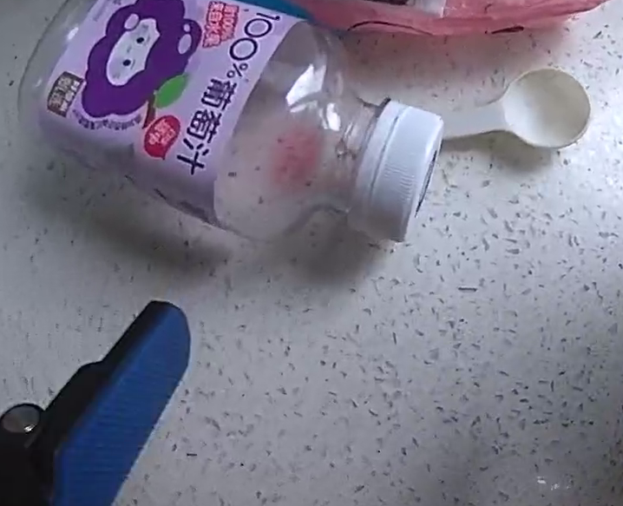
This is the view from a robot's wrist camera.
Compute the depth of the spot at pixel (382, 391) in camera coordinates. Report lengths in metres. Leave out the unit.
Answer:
0.166
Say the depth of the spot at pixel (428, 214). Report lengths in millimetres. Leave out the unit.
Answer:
174
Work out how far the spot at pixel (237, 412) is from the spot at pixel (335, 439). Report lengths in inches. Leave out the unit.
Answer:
1.3
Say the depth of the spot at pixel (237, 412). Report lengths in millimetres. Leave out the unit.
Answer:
172
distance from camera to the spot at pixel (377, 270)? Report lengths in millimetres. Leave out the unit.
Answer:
173
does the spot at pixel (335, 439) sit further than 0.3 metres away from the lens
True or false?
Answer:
False.
